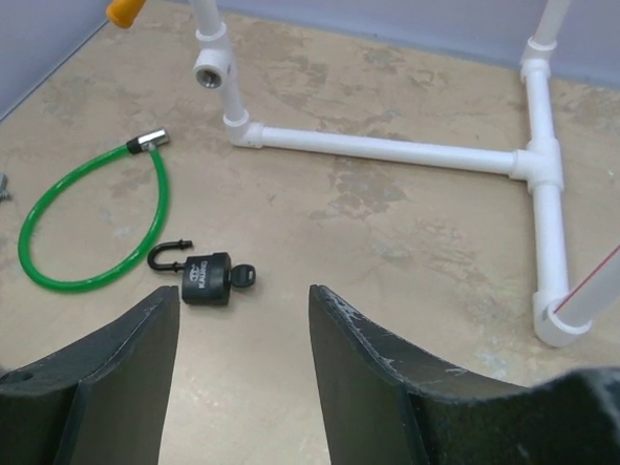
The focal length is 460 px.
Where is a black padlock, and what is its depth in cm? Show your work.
Location: (212, 275)
Endpoints: (189, 304), (205, 256)
Span in the image = sqrt((205 - 189)^2 + (304 - 256)^2) = 51 px
Real span: about 5.4 cm
Depth = focal length * real span / span in the image = 460 * 5.4 / 51 = 48.7 cm
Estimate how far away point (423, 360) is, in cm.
8.7
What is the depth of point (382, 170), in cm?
56.4
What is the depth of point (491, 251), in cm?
48.4
